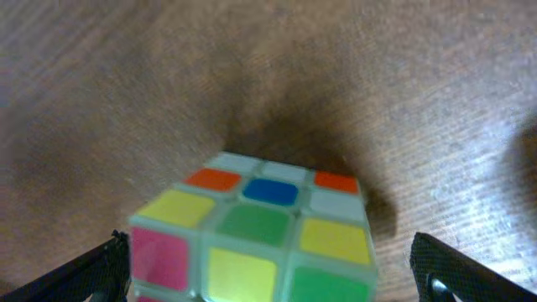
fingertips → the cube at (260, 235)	3.6 cm
